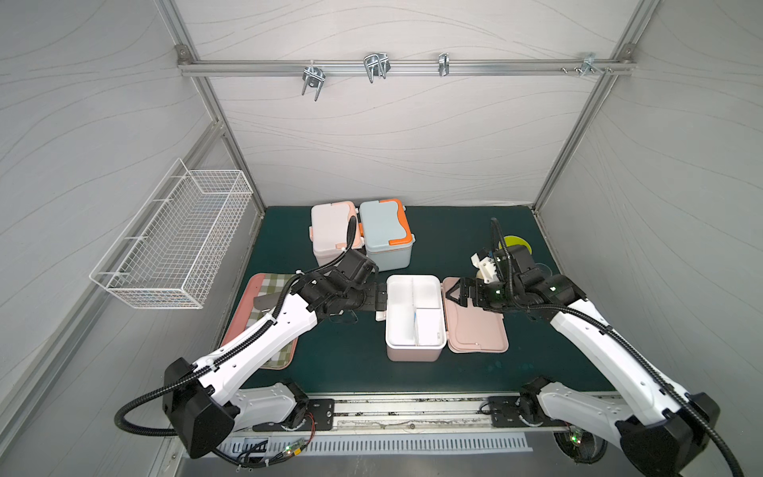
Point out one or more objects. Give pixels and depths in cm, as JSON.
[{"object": "aluminium base rail", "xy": [313, 413], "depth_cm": 75.0}, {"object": "blue box orange handle", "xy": [391, 240], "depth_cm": 93.3}]
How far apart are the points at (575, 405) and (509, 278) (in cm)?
27.0
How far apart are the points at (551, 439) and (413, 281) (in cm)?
52.0
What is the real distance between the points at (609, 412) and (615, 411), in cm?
1.1
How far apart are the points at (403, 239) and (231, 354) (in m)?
0.61
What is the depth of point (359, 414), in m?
0.76
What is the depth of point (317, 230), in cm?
96.7
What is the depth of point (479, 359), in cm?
84.6
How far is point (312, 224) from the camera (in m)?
0.98
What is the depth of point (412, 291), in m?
0.88
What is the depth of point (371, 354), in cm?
83.8
